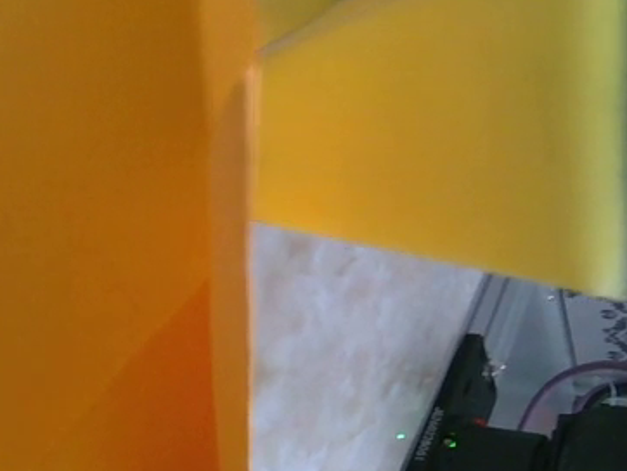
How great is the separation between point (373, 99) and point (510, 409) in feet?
1.899

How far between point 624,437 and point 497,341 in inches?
7.06

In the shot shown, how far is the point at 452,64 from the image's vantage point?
0.065 metres

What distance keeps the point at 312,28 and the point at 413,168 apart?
0.019m

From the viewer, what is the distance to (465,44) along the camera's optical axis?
0.064m

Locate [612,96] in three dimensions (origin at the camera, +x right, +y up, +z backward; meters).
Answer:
(0.026, 0.012, -0.064)

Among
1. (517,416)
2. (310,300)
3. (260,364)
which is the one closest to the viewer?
(260,364)

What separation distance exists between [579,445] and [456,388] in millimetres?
94

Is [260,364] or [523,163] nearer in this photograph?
[523,163]

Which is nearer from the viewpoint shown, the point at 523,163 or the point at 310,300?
the point at 523,163

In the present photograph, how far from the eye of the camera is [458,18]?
0.064 meters

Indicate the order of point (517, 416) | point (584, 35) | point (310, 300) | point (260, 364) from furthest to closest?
1. point (517, 416)
2. point (310, 300)
3. point (260, 364)
4. point (584, 35)

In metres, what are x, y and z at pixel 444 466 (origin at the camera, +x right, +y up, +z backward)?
(0.082, -0.147, -0.435)

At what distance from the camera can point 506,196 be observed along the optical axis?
67 millimetres

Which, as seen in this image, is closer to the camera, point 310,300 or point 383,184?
point 383,184

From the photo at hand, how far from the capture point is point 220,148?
0.070m

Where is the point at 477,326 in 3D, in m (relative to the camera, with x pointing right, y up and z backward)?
(0.122, -0.069, -0.531)

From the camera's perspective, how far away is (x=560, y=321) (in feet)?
2.409

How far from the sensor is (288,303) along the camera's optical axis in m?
0.319

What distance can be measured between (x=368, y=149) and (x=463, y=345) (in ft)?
1.493

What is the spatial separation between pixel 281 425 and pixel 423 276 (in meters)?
0.172

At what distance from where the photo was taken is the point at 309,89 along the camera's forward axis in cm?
7.0

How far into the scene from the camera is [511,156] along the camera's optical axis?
0.215 feet
